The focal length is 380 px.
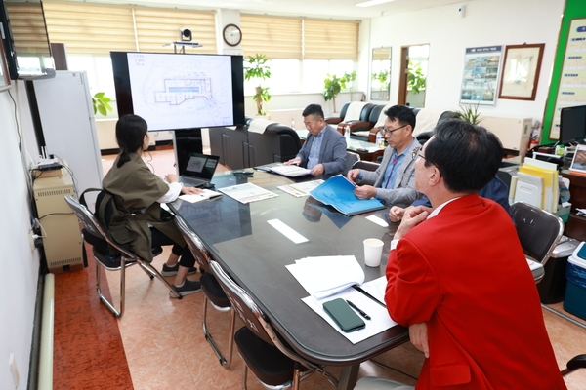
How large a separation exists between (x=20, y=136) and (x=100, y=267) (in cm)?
140

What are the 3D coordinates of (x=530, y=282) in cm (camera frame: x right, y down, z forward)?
(68, 25, 108)

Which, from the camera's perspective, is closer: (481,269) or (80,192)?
(481,269)

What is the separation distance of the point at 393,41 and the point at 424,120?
284 cm

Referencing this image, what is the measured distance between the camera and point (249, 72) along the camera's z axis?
8109 mm

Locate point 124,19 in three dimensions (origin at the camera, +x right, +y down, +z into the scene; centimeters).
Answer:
(-319, -334, 719)

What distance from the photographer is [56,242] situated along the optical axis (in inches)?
117

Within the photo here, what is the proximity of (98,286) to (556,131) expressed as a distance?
660 centimetres

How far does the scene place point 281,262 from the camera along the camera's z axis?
159 centimetres

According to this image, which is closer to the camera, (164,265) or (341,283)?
(341,283)

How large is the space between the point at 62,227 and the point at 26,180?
513 mm

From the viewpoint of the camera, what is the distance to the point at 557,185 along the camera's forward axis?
2730 mm

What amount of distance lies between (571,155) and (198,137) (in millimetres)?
3655

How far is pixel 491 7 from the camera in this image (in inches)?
264

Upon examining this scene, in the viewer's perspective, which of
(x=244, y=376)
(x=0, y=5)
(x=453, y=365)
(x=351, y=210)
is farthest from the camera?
(x=0, y=5)

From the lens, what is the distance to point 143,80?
9.99 ft

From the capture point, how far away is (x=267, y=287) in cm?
141

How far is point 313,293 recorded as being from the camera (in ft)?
4.36

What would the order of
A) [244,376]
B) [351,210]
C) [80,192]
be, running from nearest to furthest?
1. [244,376]
2. [351,210]
3. [80,192]

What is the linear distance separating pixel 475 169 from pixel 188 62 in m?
2.70

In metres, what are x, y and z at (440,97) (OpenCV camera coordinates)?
(3.06, -2.03, 7.86)

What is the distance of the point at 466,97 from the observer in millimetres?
7375

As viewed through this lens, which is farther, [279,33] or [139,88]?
[279,33]
